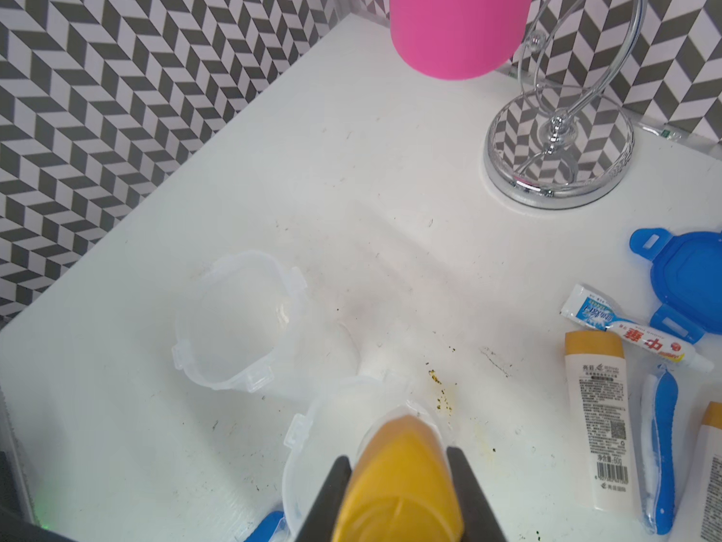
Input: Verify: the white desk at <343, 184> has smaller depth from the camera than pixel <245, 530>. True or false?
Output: False.
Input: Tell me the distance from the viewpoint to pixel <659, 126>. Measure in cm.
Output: 32.3 centimetres.
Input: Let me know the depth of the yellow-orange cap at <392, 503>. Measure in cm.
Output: 4.5 centimetres.
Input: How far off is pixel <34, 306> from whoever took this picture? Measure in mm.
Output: 462 millimetres.
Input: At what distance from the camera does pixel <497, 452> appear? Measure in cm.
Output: 24.5 centimetres.
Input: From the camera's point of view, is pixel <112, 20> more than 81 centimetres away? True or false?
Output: False.
